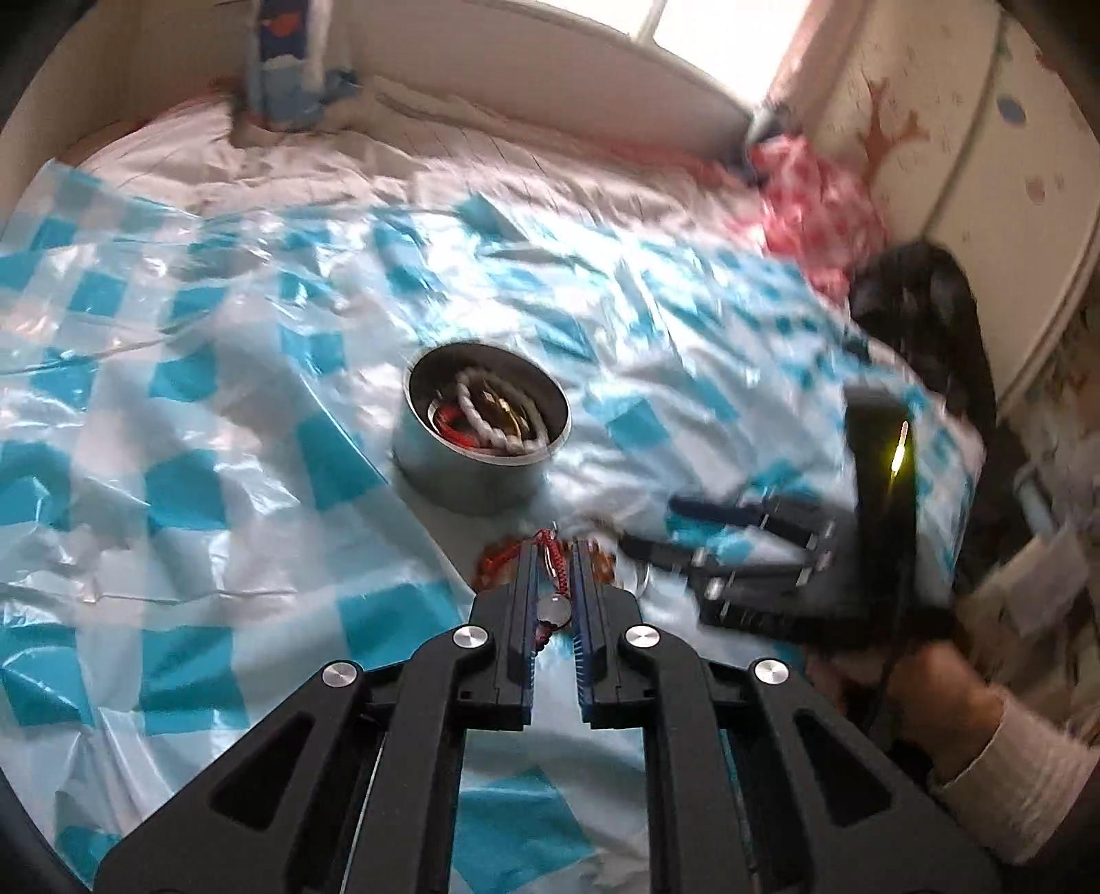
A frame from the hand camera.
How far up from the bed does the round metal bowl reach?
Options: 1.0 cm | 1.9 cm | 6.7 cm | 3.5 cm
3.5 cm

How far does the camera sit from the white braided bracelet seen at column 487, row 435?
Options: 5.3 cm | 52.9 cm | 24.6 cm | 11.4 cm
24.6 cm

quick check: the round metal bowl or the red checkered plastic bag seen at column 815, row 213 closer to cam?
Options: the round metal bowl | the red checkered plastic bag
the round metal bowl

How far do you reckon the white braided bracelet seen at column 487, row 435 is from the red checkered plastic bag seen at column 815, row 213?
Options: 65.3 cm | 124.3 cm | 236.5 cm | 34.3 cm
124.3 cm

